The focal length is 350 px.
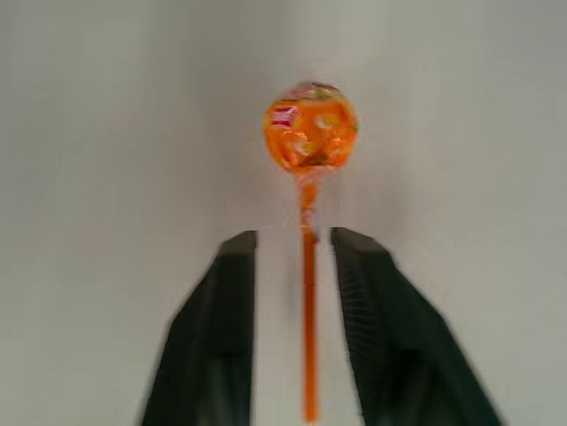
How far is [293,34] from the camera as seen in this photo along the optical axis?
5.40 inches

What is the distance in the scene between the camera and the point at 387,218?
0.122 m

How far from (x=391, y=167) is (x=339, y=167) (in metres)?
0.019

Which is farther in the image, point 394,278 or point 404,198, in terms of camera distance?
point 404,198

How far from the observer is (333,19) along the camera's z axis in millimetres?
139

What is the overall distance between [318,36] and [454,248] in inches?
3.75

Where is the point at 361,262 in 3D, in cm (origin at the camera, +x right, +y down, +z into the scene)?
(1.8, 1.1, 7.5)

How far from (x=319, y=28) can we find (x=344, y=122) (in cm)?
5.6

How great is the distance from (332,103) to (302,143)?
0.015 metres

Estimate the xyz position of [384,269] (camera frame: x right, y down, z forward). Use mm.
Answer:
(22, 12, 72)

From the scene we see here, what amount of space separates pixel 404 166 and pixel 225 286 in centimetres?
8.5

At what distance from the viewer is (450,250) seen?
12.2 centimetres

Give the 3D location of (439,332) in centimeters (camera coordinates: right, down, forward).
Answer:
(3.0, 2.2, 6.4)

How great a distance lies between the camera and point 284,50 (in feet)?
0.443

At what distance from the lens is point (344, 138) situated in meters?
0.107

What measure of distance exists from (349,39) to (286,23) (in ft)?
0.085

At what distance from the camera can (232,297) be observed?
69 mm

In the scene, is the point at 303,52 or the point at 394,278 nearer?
the point at 394,278

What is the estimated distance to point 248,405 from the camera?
0.070m

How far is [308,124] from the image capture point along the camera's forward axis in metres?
0.104
